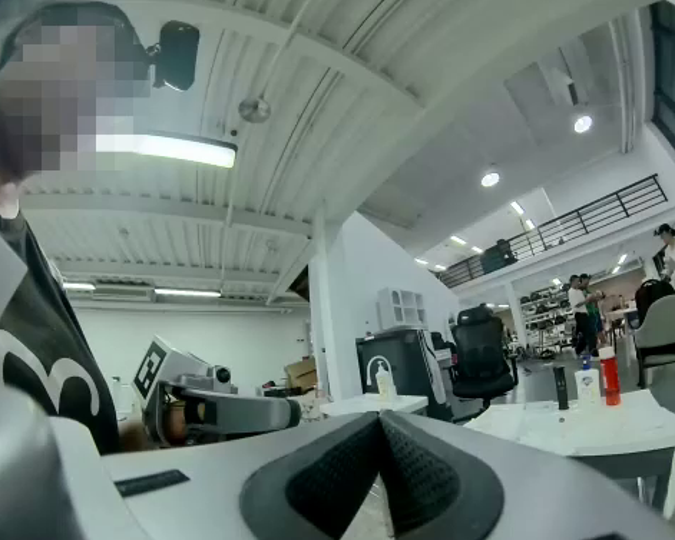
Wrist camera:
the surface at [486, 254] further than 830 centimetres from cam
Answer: No
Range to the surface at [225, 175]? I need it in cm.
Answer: Roughly 208.8 centimetres from the viewpoint.
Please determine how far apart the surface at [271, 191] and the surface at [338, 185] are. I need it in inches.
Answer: approx 28.7 inches
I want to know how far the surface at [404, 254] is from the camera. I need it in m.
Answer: Estimated at 4.598 metres.
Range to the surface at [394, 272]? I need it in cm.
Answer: Approximately 412.0 centimetres.
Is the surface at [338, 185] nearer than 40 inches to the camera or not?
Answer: No
